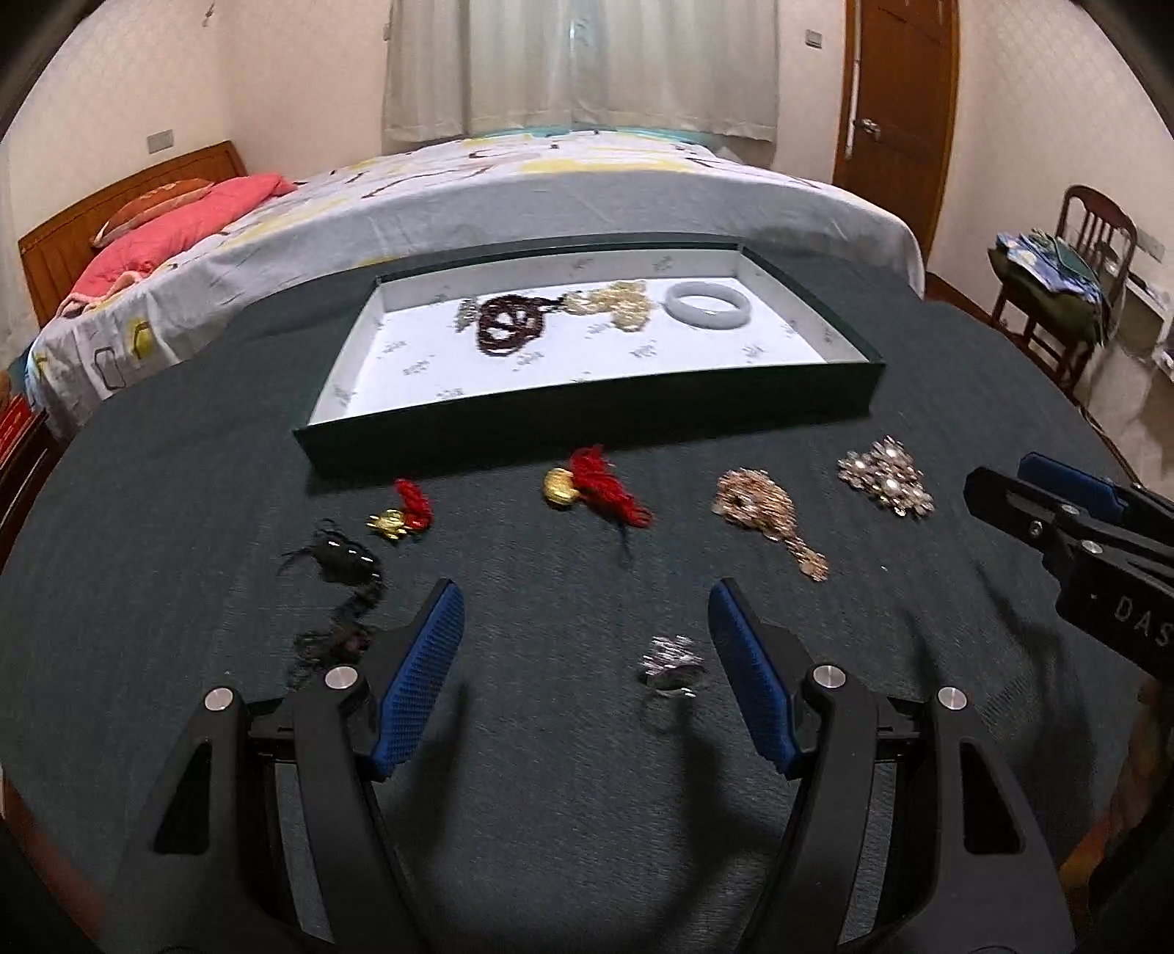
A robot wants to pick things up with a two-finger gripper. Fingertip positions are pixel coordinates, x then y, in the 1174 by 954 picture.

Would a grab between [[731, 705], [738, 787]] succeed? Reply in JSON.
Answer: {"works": false, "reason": "misses"}

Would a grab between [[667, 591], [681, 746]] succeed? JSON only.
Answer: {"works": true}

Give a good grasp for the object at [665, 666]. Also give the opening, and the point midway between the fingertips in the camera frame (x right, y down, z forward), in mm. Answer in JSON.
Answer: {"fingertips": [[666, 620], [675, 710]], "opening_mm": 34, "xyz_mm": [28, 64, 142]}

